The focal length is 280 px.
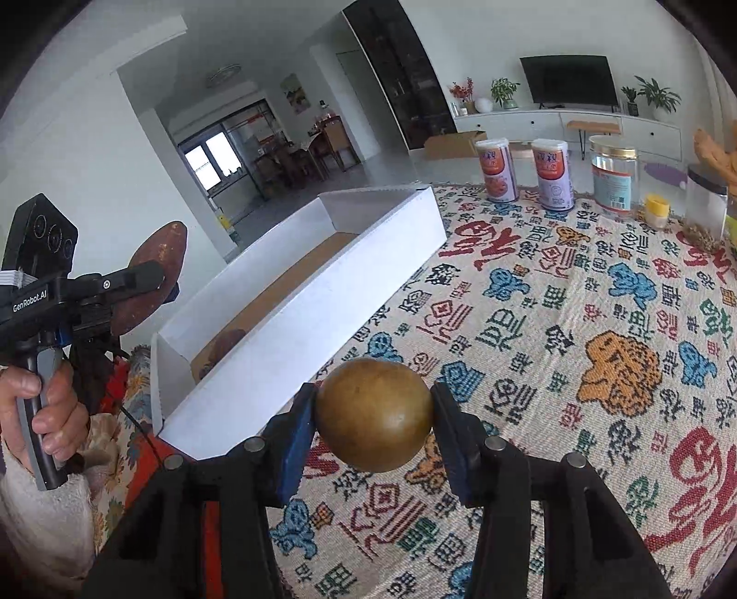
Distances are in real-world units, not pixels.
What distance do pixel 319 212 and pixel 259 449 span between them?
60.3 cm

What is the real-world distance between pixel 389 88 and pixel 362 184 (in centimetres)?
138.1

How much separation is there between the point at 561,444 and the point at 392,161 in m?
3.832

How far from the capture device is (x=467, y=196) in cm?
54.6

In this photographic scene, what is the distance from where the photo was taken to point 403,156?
131.80 inches

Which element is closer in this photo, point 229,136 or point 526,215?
point 526,215

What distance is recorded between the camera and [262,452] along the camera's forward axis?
70mm

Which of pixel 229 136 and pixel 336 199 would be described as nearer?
pixel 336 199

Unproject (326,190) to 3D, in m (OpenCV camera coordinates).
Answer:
(-0.602, -1.643, 3.401)

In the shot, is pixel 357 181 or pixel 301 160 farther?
pixel 301 160

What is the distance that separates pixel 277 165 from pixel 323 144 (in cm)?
120.9

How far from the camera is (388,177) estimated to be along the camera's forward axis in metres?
2.815

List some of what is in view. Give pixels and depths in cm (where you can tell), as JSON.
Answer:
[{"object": "clear jar", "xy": [613, 178]}, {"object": "glass container", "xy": [705, 208]}, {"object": "small yellow cup", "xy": [657, 210]}, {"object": "patterned tablecloth", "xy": [576, 346], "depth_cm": 22.5}, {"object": "round brown-green fruit", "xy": [374, 415], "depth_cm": 9.1}]

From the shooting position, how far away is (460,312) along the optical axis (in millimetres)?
323

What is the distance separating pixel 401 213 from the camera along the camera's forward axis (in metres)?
0.364

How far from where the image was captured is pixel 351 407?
93mm

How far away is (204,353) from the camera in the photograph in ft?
1.613

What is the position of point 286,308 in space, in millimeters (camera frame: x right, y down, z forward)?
(-92, -9, 294)
